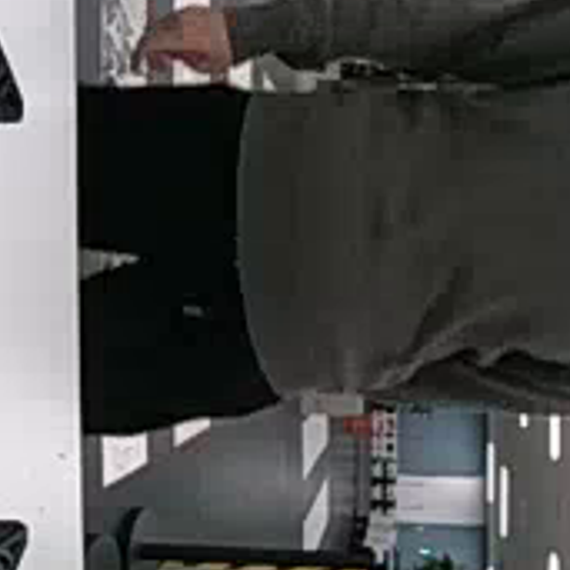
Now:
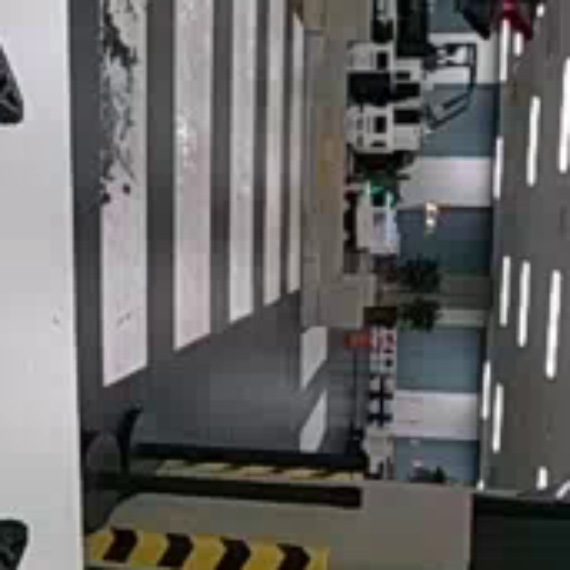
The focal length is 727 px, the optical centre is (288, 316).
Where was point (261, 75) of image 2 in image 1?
hidden
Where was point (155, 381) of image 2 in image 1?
[155, 478]
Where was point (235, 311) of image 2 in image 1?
hidden
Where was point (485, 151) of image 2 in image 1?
hidden
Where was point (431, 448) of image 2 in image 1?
[437, 534]
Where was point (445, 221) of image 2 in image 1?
hidden
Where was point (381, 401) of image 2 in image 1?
[384, 487]
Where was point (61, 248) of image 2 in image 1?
[69, 382]
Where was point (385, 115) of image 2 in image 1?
hidden
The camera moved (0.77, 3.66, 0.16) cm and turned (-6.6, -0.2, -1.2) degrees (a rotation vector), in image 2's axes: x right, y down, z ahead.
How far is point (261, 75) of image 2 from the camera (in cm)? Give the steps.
In image 1: hidden, so can't triangulate
Depth by eye ≈ 462.2 cm
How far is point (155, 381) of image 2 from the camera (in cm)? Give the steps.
In image 1: (155, 478)
Lens distortion: small
Corrected for the turn = (155, 478) rotated by (6.6, 0.2, 1.2) degrees = (158, 389)
Disparity in y = 389 − 381 = 8 px, too small to triangulate
Depth by eye ≈ 297.6 cm
